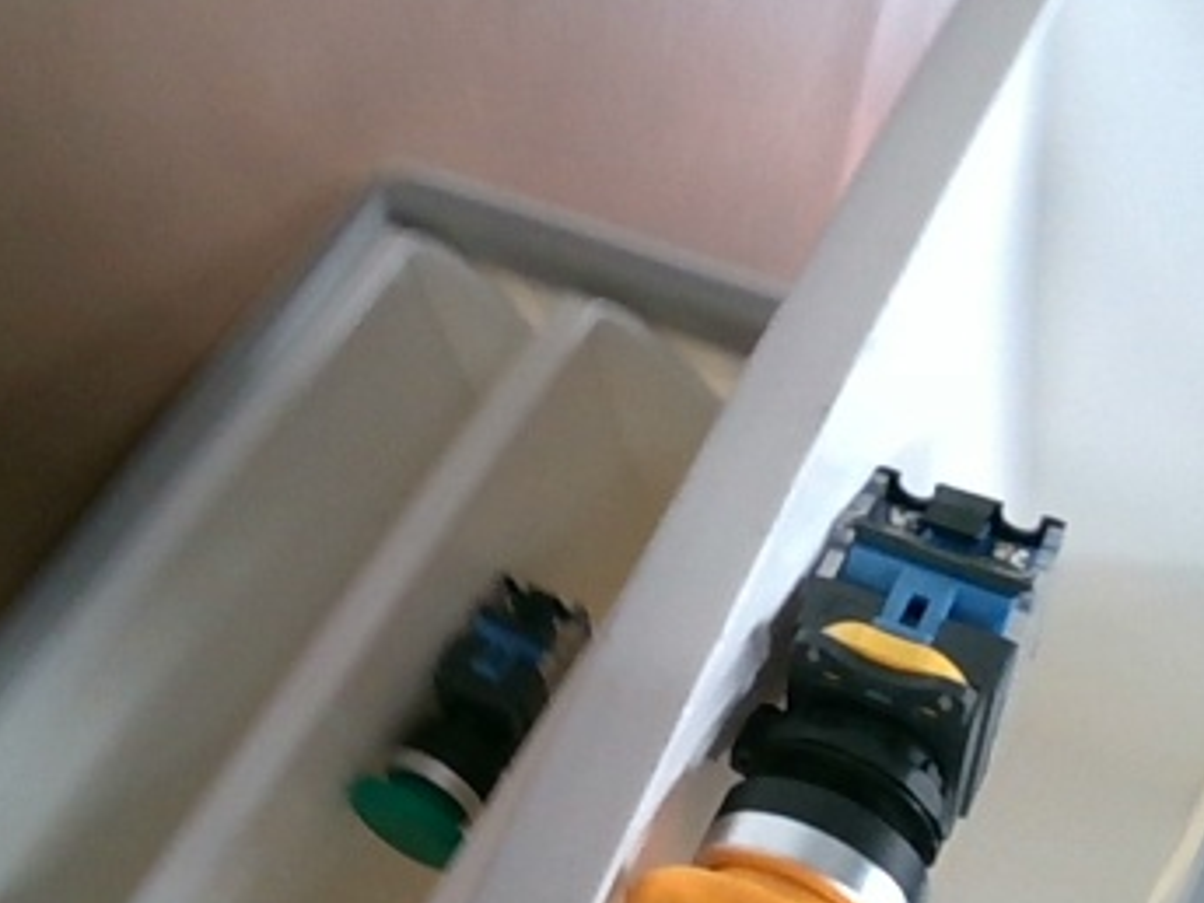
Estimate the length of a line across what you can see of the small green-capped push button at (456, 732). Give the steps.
Actual size ≈ 8.1 cm
Edge pixels: (388, 842), (545, 589)
Size in pixels = √((545 - 388)² + (842 - 589)²) = 298 px
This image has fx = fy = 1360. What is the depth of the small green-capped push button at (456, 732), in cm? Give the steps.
Distance from the camera = focal length · actual size / size in pixels = 1360 · 8.1 / 298 = 37.0 cm
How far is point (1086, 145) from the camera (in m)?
0.23
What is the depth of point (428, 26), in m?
0.40
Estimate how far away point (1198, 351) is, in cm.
26.5
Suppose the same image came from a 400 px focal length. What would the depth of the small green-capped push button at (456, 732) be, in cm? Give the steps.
Distance from the camera = focal length · actual size / size in pixels = 400 · 8.1 / 298 = 10.9 cm
